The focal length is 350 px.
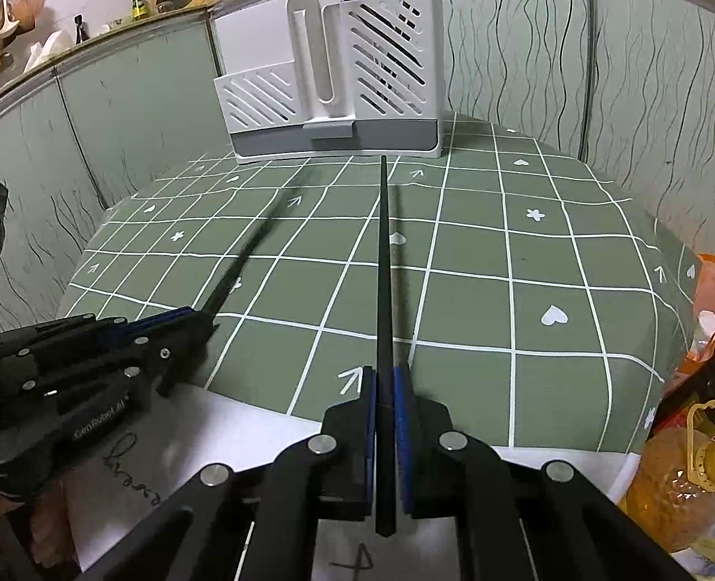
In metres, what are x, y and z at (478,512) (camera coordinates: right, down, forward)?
(0.023, 0.044, 0.055)

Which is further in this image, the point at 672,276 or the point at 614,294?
the point at 672,276

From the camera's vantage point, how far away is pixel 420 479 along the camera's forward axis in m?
0.070

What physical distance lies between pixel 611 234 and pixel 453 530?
21.2cm

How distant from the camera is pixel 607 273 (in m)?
0.171

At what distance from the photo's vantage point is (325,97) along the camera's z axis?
0.994 ft

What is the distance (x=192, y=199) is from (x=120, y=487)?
0.290 metres

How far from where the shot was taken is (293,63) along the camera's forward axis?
276mm

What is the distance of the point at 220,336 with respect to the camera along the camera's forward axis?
0.184m

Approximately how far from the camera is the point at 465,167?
0.291 metres

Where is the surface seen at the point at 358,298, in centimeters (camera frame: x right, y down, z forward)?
(0.1, 0.4, 18.8)

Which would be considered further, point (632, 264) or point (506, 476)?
point (632, 264)

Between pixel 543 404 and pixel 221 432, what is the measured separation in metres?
0.144

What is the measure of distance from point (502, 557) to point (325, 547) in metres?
0.080

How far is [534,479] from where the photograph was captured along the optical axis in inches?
2.57

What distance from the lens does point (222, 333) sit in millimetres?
185

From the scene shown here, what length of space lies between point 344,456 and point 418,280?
127 millimetres

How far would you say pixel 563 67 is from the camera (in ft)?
1.339

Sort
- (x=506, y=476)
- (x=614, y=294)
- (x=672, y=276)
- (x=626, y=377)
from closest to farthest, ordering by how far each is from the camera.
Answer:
(x=506, y=476), (x=626, y=377), (x=614, y=294), (x=672, y=276)

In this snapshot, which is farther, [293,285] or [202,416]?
[293,285]

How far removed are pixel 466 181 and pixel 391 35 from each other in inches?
5.79

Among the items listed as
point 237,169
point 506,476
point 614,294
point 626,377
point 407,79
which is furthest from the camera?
point 237,169

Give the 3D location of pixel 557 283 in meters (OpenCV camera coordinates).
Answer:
(0.114, -0.004, 0.174)
